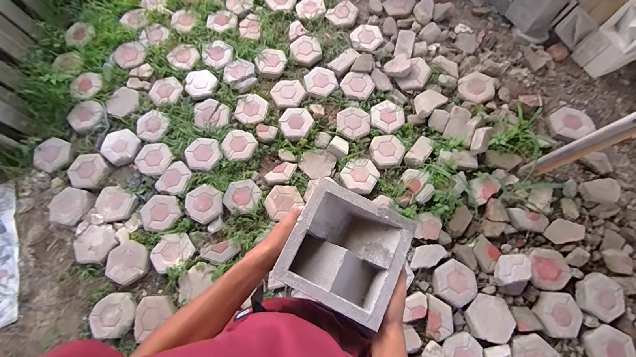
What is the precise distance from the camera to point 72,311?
1370mm

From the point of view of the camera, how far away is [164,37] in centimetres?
187.9

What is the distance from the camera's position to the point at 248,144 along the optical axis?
5.440 ft

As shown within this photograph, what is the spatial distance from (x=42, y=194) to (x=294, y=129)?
1.423m

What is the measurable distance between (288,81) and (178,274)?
125.3cm

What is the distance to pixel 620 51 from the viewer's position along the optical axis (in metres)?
1.561

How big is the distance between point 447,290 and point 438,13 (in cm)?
173.0

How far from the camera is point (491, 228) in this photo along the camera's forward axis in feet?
4.882

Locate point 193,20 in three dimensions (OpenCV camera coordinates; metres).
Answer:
(-0.845, -1.079, 1.916)

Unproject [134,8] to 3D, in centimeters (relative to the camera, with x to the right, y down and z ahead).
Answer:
(-125.5, -116.9, 192.5)

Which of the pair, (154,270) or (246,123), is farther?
(246,123)

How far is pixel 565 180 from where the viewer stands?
5.094 ft

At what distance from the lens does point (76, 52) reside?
1.765 meters

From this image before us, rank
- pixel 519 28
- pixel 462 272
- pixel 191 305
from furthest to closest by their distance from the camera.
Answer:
pixel 519 28 > pixel 462 272 > pixel 191 305

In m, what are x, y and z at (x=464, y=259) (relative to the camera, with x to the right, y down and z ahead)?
(0.754, 0.418, 1.458)

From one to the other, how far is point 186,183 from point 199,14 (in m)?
1.219

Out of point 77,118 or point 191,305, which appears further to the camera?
point 77,118

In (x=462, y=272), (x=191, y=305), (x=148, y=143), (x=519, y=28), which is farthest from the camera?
(x=519, y=28)

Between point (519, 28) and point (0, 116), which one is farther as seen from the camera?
point (519, 28)

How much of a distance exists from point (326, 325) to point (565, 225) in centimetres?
157.1

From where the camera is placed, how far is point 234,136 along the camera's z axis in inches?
65.61

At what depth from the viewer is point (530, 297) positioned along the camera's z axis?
54.57 inches

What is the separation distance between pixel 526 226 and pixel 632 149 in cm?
79.0
